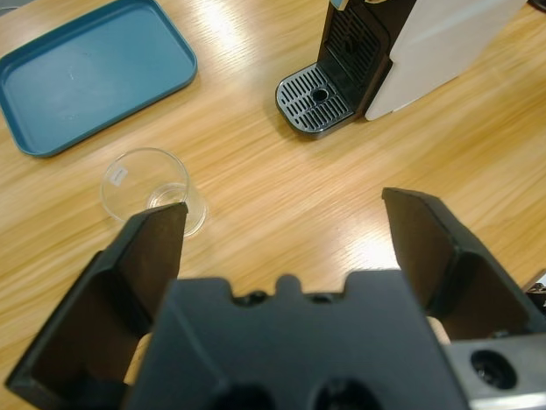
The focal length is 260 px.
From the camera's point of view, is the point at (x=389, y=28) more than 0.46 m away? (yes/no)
No
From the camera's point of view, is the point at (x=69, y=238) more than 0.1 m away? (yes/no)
Yes
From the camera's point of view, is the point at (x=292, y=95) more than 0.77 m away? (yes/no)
No
